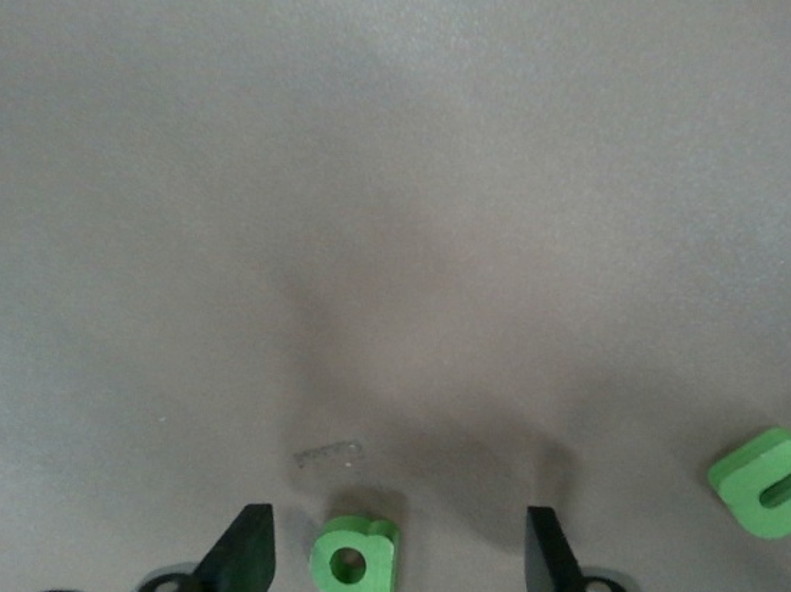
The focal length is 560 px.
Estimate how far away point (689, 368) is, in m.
0.14
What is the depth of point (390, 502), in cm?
15.9
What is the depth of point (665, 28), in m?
0.13
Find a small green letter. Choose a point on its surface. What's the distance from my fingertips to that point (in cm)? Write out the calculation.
Where the fingertips would meet: at (398, 550), depth ~ 16.4 cm
Small green letter: at (353, 556), depth ~ 16.4 cm
Forward = object depth - fingertip depth = 16.4 - 16.4 = 0.0 cm
Right of the fingertips ~ -1.3 cm
Down from the fingertips ~ 0.2 cm
Total distance = sqrt(forward**2 + right**2 + down**2) = sqrt(0.0**2 + (-1.3)**2 + 0.2**2) = 1.3 cm
